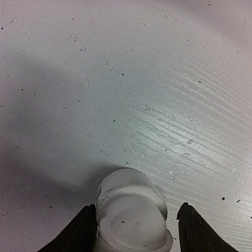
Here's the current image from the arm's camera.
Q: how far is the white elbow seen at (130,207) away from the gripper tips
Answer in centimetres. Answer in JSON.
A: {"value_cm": 2.7}
